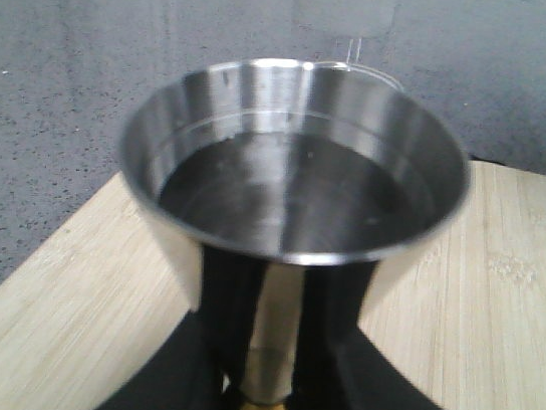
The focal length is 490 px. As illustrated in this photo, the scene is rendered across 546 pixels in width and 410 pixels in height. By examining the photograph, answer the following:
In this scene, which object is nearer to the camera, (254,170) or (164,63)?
(254,170)

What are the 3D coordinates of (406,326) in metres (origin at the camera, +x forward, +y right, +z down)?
(0.189, 0.050, 0.045)

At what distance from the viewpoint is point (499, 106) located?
15.23 inches

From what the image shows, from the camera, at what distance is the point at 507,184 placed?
0.268m

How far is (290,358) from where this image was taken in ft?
0.243

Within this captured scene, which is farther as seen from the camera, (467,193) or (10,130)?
(10,130)

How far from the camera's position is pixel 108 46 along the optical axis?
1.353 feet

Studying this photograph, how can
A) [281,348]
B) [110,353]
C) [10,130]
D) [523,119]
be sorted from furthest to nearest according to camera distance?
[523,119], [10,130], [110,353], [281,348]

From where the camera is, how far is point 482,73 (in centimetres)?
43.4

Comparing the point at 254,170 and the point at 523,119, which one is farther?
the point at 523,119

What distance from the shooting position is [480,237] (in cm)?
23.2

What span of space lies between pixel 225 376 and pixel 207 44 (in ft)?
1.281

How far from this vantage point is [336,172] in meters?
0.090

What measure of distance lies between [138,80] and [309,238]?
1.033 ft

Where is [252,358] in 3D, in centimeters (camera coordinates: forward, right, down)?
(7.5, -0.3, 2.3)

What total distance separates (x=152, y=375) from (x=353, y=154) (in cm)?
4.9

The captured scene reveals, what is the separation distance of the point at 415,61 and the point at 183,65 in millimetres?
207

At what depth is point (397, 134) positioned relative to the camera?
0.083m

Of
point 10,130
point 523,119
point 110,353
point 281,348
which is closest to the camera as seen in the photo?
point 281,348

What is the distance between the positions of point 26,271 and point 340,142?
0.152 m

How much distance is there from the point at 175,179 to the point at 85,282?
12.5cm

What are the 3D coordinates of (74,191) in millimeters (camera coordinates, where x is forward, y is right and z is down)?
(262, -105, -7)

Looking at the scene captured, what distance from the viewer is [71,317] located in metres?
0.178
